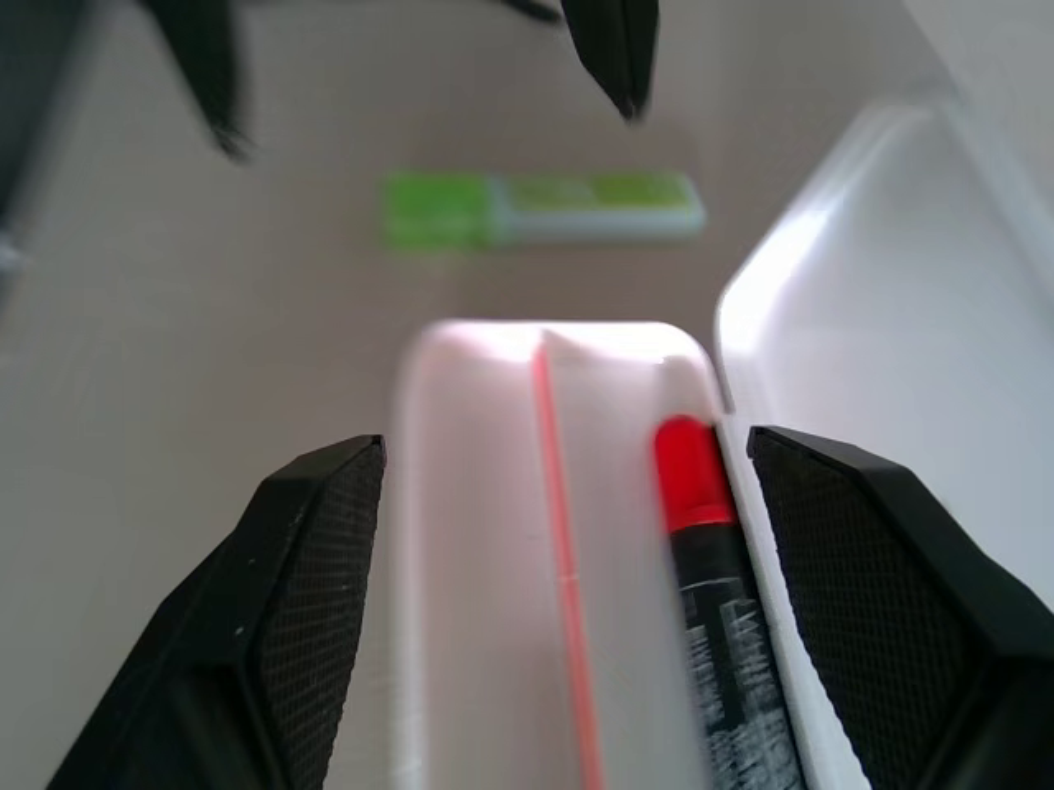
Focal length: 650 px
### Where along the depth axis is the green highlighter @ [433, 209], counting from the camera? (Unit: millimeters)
That's 213 millimeters.

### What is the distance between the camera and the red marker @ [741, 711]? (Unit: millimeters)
Depth: 148 millimeters.

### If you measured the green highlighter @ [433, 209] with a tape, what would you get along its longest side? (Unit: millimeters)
I'd put the green highlighter @ [433, 209] at 111 millimeters.

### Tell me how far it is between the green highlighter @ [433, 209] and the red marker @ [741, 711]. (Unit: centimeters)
About 16.9 centimeters apart.

